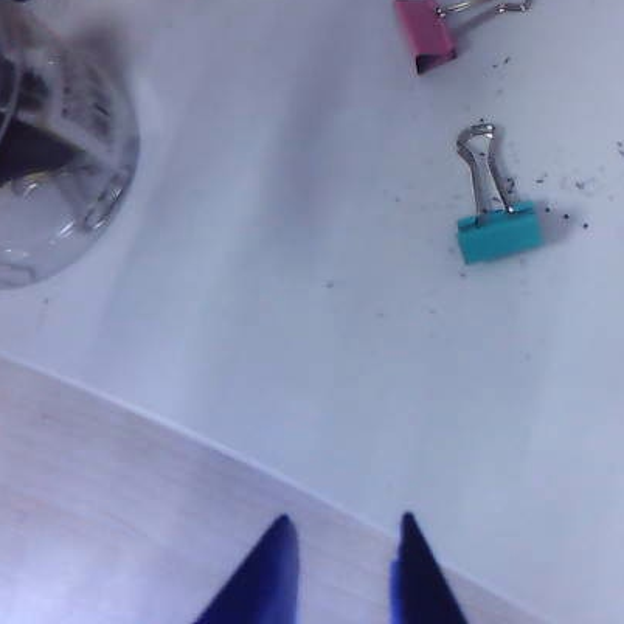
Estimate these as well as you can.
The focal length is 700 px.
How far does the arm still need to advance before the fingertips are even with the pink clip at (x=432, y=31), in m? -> 0.196 m
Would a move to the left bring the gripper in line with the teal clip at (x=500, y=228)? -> no
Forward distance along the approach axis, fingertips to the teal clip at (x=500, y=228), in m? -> 0.131 m
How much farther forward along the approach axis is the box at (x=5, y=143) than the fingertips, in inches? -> 5.3 in
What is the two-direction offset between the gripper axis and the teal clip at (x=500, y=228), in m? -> right 0.032 m / down 0.029 m
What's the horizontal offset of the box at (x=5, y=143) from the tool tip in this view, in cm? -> left 11.9 cm
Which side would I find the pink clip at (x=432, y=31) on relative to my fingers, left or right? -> right
